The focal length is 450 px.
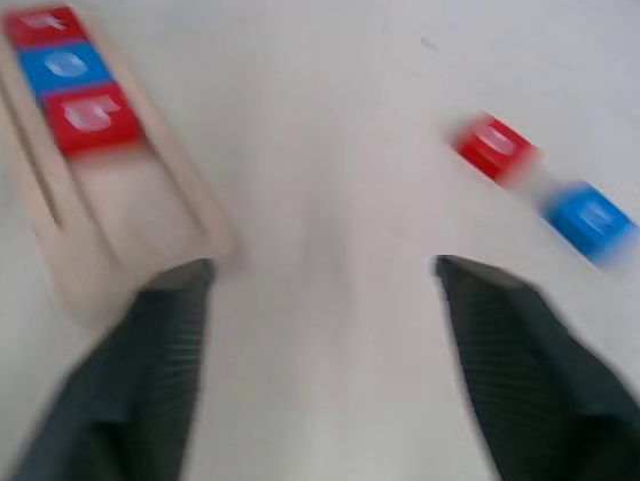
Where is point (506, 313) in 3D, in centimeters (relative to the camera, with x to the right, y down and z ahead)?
(3.0, 1.2, 7.5)

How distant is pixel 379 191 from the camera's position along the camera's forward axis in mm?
213

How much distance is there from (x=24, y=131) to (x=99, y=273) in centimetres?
7.3

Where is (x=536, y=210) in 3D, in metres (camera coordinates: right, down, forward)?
(0.106, -0.015, 0.224)

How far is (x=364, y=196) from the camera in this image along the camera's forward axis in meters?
0.209

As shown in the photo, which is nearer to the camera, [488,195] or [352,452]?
[352,452]

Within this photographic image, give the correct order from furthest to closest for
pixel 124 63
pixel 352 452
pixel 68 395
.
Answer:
pixel 124 63 > pixel 352 452 > pixel 68 395

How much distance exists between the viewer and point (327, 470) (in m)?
0.142

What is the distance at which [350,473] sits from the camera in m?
0.143

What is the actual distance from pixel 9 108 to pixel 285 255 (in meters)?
0.127

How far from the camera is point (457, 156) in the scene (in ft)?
0.768

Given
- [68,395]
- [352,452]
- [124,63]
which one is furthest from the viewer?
[124,63]

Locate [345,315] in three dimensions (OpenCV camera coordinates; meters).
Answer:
(0.010, 0.028, 0.171)

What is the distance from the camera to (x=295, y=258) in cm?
18.1

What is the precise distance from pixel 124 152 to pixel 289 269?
8.4 centimetres

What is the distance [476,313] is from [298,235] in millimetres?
111

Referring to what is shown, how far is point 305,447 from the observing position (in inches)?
5.70

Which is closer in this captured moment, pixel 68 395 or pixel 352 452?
pixel 68 395

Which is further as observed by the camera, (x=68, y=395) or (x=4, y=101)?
(x=4, y=101)

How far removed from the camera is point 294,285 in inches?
6.86

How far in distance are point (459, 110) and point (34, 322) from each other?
228mm

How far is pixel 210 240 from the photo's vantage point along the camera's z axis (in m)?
0.170

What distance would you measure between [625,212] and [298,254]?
0.173 m
